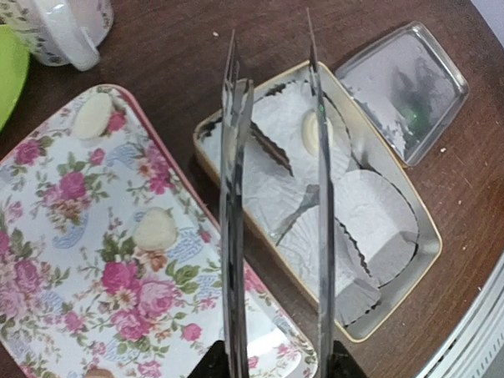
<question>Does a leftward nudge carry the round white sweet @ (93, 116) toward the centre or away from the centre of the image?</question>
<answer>Away from the centre.</answer>
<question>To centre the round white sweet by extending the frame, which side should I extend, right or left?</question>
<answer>Left.</answer>
